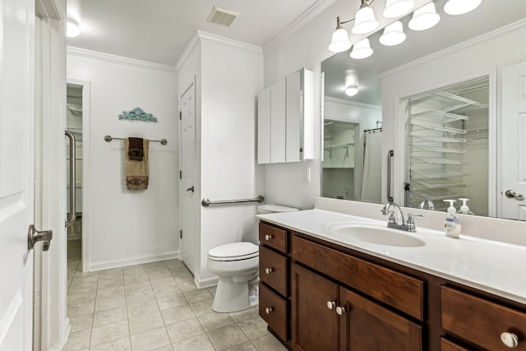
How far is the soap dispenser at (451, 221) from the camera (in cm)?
118.6
